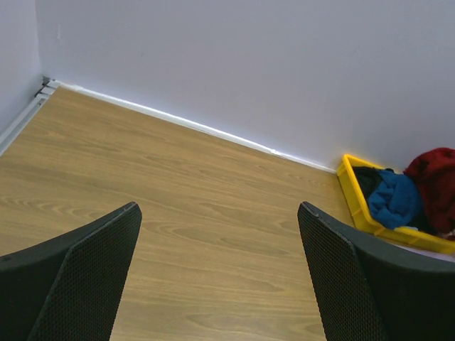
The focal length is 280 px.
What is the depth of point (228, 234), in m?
0.555
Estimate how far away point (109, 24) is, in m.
0.581
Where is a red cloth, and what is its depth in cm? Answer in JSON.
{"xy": [431, 170], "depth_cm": 73.6}
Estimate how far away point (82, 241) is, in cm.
9.3
